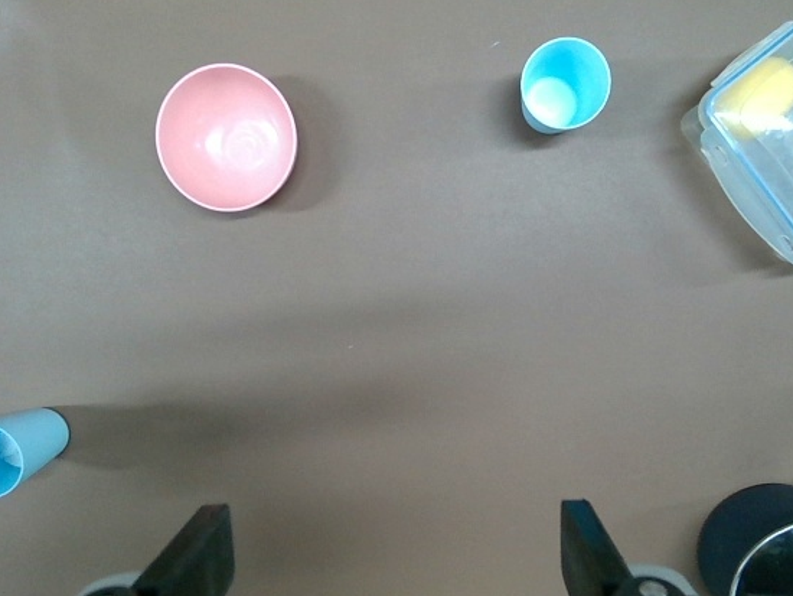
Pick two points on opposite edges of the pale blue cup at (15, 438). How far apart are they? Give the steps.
Physical size ≈ 6.6 cm
Opposite edges: (10, 415), (24, 480)
Apparent size = √((24 - 10)² + (480 - 415)²) = 66 px
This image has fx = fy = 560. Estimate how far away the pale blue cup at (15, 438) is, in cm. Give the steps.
Depth = focal length × physical size / apparent size = 560 × 6.6 / 66 = 56.0 cm
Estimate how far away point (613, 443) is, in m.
0.59
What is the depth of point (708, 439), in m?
0.59
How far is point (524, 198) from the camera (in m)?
0.57
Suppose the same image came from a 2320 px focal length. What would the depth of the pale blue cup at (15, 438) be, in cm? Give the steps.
Depth = focal length × physical size / apparent size = 2320 × 6.6 / 66 = 232.0 cm
